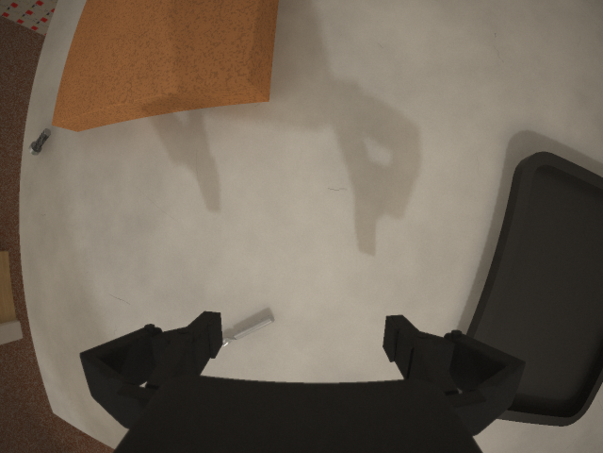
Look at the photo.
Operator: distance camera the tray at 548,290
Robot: 14.6 cm
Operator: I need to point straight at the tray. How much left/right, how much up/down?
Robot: right 15.1 cm, up 0.9 cm
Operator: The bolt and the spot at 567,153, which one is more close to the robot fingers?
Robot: the spot at 567,153
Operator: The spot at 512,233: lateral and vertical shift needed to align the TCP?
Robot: right 11.5 cm, up 4.4 cm
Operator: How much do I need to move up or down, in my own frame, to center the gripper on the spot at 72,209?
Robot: up 5.3 cm
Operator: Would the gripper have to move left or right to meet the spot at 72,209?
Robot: left
